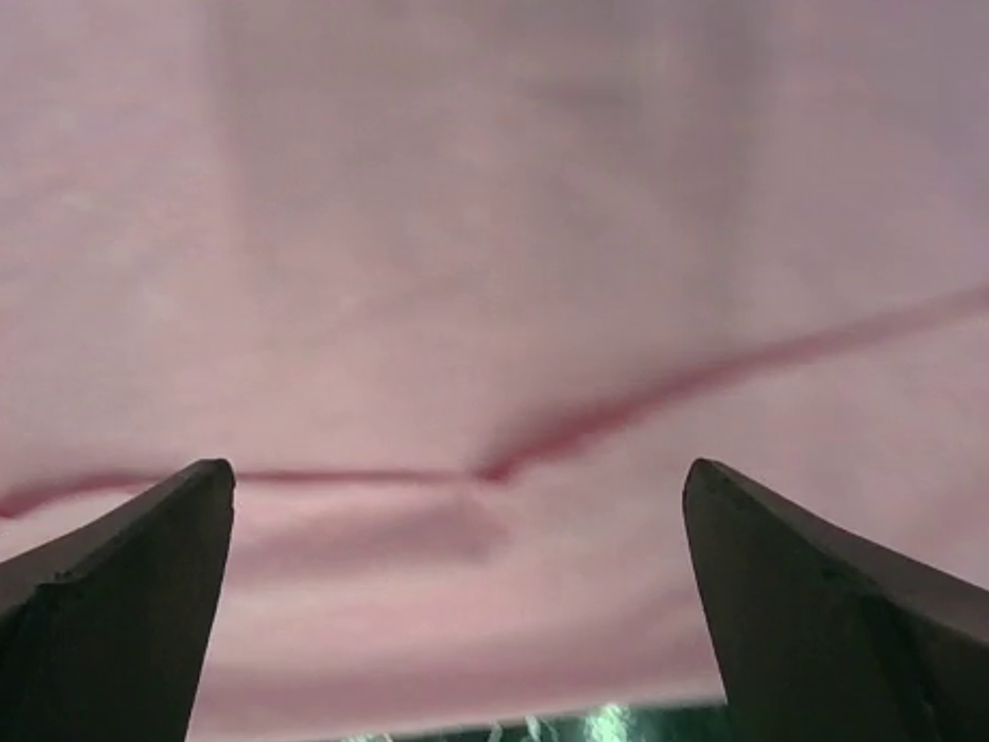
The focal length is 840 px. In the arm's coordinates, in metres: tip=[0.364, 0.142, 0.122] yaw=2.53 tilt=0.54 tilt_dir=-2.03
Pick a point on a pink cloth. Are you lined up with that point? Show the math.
Pink cloth: at (460, 194)
Where the gripper would land: (494, 317)
Error right in the image ~ -0.009 m
Error up in the image ~ 0.036 m
Image right, in the arm's axes = (cos(yaw), sin(yaw)) = (cos(2.53), sin(2.53)) = (-0.819, 0.574)
Image up, in the arm's axes = (-sin(yaw), cos(yaw)) = (-0.574, -0.819)
Move = error right * image right + error up * image up = -0.009 * (-0.819, 0.574) + 0.036 * (-0.574, -0.819) = (-0.013, -0.035) m
New position = tip + move = (0.364, 0.142) + (-0.013, -0.035) = (0.351, 0.107) m
Length of the move = sqrt((-0.013)**2 + (-0.035)**2) = 0.037 m
Lined up (within 0.02 m)? 0.037 >= 0.02, so no
